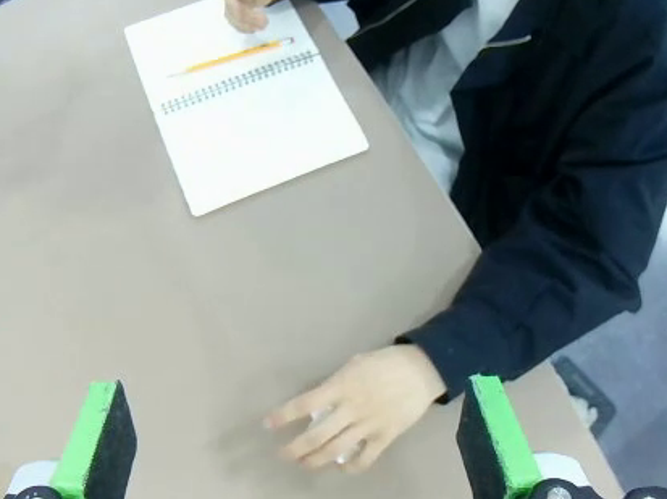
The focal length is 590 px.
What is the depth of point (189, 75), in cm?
66.3
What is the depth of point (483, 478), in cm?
11.2
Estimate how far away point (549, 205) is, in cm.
56.7
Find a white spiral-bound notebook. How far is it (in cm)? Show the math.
Position in the image: (252, 115)
Endpoints: (158, 123), (322, 59)
Apparent span = √((322 - 158)² + (123 - 59)²) = 176 px
True span ≈ 20.9 cm
Distance = focal length × true span / apparent span = 590 × 20.9 / 176 = 70.1 cm
